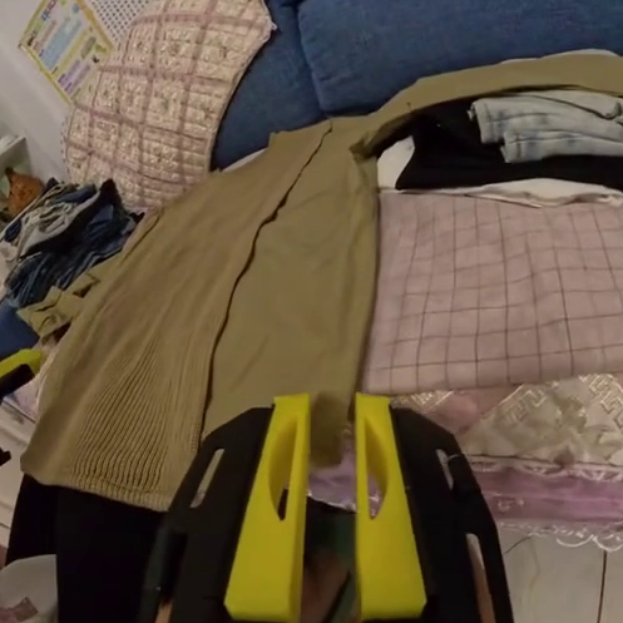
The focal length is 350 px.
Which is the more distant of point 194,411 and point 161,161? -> point 161,161
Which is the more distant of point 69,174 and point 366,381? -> point 69,174
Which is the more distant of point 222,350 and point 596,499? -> point 222,350
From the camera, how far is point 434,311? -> 40.3 cm
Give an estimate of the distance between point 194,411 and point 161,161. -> 156.2 cm
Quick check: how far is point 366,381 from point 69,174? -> 257.4 cm
